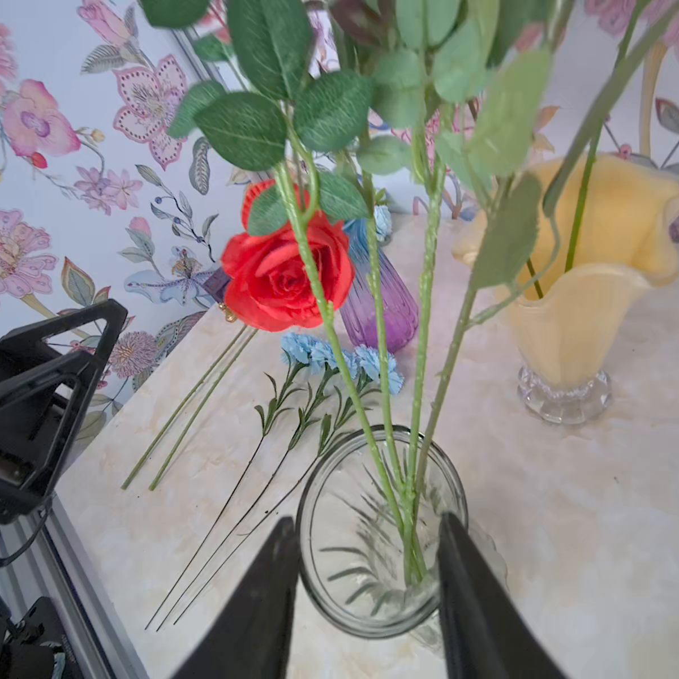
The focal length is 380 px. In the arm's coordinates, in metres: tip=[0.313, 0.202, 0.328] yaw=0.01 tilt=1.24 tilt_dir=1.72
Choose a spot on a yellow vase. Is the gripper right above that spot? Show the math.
Yellow vase: at (587, 305)
Going straight down, the gripper lands at: (506, 657)
Error right in the picture ≈ 0.110 m
Error up in the picture ≈ 0.155 m
Picture right, in the arm's axes = (cos(yaw), sin(yaw)) = (cos(0.01), sin(0.01)) = (1.000, 0.010)
Picture up, in the arm's axes = (-sin(yaw), cos(yaw)) = (-0.010, 1.000)
Move = error right × picture right + error up × picture up = 0.110 × (1.000, 0.010) + 0.155 × (-0.010, 1.000) = (0.108, 0.156) m
Goal = tip + move = (0.313, 0.202) + (0.108, 0.156) = (0.421, 0.358) m
Length of the move = √(0.108² + 0.156²) = 0.190 m
Lined up (within 0.02 m)? 0.190 ≥ 0.02, so no
